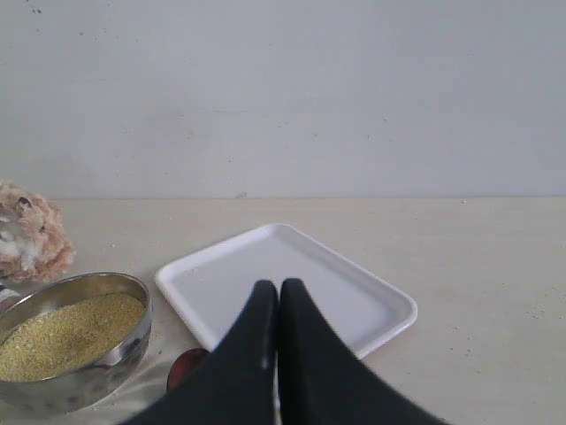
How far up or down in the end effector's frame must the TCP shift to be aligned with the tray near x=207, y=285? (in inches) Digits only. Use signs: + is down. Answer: 8.1
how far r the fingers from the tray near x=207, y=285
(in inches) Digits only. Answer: 16.0
